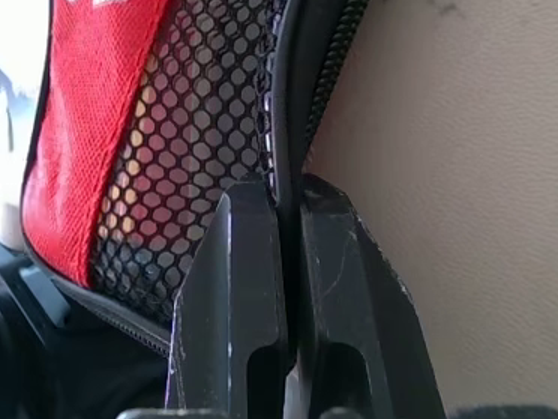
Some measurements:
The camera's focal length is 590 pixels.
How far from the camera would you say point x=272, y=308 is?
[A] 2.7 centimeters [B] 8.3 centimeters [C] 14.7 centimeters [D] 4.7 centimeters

B

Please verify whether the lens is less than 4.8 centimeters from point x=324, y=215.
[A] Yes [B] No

B

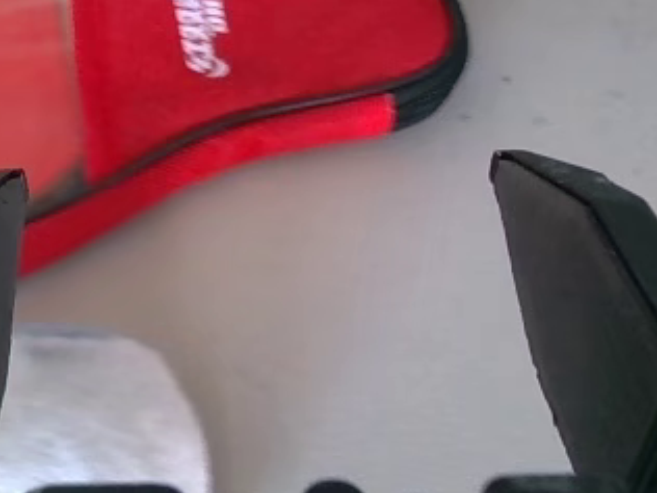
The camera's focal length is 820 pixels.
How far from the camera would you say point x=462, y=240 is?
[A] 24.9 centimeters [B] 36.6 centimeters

A

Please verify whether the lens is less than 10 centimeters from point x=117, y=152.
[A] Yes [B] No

B

